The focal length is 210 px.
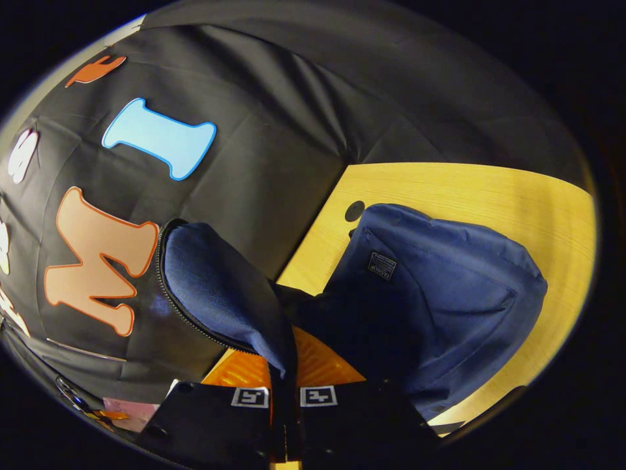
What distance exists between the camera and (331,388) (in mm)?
62

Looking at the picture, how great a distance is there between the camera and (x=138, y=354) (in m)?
0.38

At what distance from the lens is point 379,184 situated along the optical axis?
0.51 meters

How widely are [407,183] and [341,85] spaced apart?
0.50 m

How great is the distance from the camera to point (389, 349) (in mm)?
187

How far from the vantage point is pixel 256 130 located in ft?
1.62

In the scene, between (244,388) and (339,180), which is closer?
(244,388)

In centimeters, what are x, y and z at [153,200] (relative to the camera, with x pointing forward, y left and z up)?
(38.9, 38.0, 10.1)

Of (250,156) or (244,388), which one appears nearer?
(244,388)

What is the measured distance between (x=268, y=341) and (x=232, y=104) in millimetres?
621

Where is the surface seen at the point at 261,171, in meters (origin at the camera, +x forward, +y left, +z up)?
(0.526, 0.136, 0.197)

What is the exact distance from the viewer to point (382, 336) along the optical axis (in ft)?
0.67

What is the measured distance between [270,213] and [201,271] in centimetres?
48.2

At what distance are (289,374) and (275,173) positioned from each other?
0.55 m

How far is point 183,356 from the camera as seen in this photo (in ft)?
1.57

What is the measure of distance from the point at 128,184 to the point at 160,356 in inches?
23.90

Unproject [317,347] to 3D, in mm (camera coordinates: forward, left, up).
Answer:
(102, -5, -72)

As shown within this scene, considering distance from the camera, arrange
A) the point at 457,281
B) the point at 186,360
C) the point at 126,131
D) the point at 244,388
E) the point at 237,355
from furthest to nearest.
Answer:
the point at 186,360 → the point at 126,131 → the point at 457,281 → the point at 237,355 → the point at 244,388

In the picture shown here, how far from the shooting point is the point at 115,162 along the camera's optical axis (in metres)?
0.31

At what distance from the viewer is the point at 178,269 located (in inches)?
3.53

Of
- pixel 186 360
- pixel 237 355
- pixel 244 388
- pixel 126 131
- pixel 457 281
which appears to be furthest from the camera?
pixel 186 360

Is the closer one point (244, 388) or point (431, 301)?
point (244, 388)

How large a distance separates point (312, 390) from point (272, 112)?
0.66 meters
